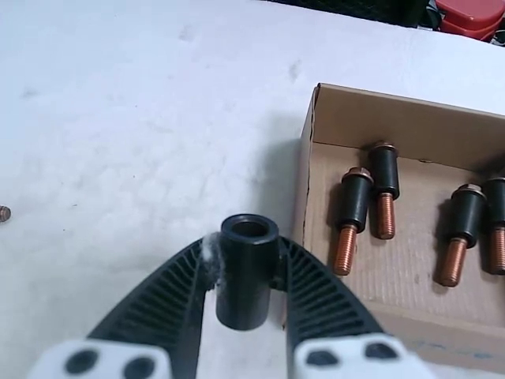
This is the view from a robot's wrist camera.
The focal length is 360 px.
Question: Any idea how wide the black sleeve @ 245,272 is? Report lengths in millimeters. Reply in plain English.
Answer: The black sleeve @ 245,272 measures 20 millimeters across.

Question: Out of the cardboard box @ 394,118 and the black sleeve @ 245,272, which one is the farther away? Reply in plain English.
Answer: Comparing the black sleeve @ 245,272 and the cardboard box @ 394,118, the more distant object is the cardboard box.

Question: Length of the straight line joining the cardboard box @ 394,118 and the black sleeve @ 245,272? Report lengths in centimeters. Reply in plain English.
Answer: Measured point to point, the cardboard box @ 394,118 and the black sleeve @ 245,272 are 17.1 centimeters apart.

